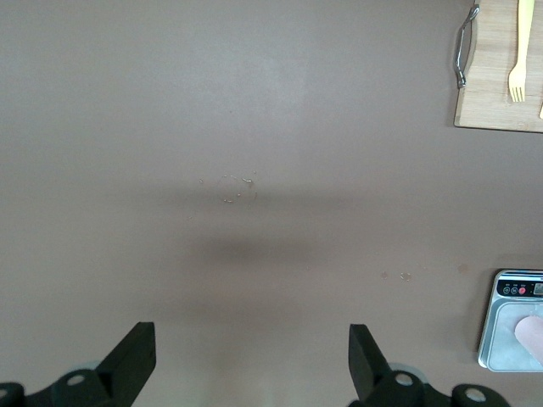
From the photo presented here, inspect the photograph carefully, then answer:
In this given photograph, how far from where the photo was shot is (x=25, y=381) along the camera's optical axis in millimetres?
621

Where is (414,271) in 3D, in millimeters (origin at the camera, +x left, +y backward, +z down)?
(-257, -600, 118)

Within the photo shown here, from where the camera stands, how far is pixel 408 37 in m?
0.505

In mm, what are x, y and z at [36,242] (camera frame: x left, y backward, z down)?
(409, -559, 61)

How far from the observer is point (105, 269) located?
57.5 centimetres

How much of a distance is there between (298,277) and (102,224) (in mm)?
352

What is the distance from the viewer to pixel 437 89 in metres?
0.525

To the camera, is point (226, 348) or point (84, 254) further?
point (226, 348)

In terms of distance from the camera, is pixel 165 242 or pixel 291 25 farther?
pixel 165 242

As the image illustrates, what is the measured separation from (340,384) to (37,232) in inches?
24.66

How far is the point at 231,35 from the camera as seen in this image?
19.49 inches

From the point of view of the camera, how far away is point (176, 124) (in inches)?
20.58

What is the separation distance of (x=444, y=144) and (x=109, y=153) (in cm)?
55.1

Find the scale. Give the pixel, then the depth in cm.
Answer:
[509, 292], 59.5 cm

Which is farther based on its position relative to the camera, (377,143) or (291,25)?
(377,143)

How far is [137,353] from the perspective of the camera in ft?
0.426

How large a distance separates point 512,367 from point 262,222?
555 mm

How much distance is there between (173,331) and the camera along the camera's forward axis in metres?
0.609
